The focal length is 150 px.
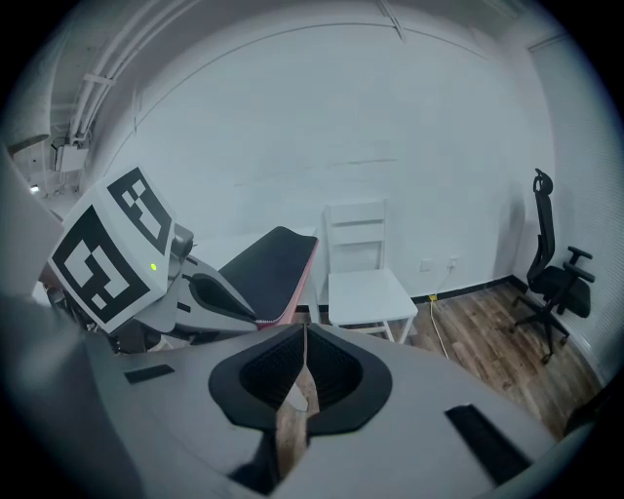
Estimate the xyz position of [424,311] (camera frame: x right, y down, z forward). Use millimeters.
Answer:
(852, 468, 917)

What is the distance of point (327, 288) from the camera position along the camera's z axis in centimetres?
102.9

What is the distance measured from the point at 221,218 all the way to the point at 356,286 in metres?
0.955

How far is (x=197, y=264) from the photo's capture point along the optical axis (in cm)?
14.4

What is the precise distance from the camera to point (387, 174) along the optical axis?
710 mm

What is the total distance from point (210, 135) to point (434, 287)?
6.312ft

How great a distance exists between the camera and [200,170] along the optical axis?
789 millimetres

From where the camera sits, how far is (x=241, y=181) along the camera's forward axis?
804 mm

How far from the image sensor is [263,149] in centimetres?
72.3

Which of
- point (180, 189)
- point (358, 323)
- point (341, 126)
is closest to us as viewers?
point (358, 323)

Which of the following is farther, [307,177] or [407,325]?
[307,177]

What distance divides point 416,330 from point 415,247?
56.4 cm

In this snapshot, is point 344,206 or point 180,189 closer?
point 344,206

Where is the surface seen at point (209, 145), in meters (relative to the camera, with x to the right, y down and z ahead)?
(-0.665, -0.673, 0.723)

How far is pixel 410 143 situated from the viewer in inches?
24.45

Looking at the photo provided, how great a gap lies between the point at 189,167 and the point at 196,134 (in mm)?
228

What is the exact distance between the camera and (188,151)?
0.739 m
